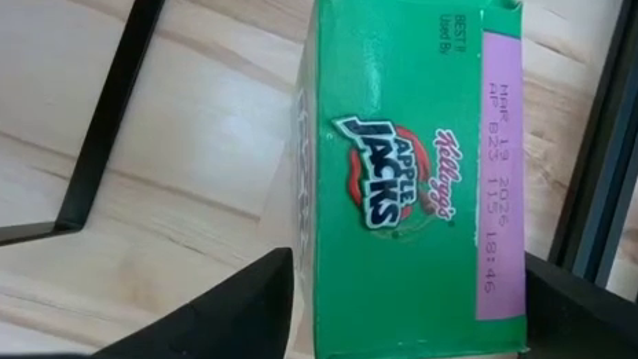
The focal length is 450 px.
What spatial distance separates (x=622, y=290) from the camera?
202 millimetres

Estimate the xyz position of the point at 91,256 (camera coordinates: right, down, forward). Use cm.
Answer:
(-9.4, 3.2, 19.3)

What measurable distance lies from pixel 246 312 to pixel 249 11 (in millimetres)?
162

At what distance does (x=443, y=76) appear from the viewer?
79 mm

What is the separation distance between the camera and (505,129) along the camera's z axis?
0.263 ft

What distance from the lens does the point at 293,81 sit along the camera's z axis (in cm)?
20.3

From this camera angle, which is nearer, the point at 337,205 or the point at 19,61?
the point at 337,205

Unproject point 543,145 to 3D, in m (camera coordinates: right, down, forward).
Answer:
(0.111, -0.017, 0.211)

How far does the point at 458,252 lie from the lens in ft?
0.259

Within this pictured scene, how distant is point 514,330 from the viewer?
8.1cm

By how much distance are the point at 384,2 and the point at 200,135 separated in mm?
135

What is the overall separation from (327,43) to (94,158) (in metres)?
0.150

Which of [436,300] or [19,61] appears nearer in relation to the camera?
[436,300]

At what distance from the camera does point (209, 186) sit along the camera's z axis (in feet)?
0.650

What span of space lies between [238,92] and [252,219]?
0.056 m

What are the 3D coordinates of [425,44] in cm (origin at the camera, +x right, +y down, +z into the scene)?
(1.9, -2.4, 7.9)

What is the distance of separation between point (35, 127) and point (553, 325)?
0.203 meters

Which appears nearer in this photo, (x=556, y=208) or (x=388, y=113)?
(x=388, y=113)

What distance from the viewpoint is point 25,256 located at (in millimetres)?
191

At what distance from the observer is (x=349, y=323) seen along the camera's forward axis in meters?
0.078

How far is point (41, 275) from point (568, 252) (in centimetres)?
23.1
